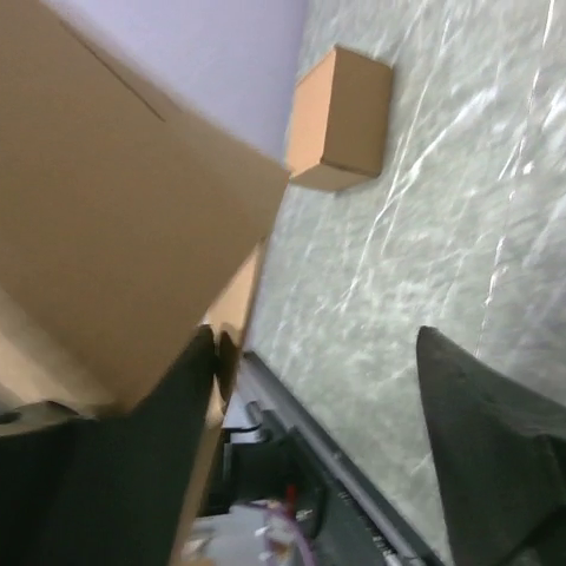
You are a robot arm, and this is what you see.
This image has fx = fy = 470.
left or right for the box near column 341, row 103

right

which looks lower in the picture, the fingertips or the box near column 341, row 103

the fingertips

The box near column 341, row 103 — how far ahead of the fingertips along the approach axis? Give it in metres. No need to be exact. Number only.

0.31

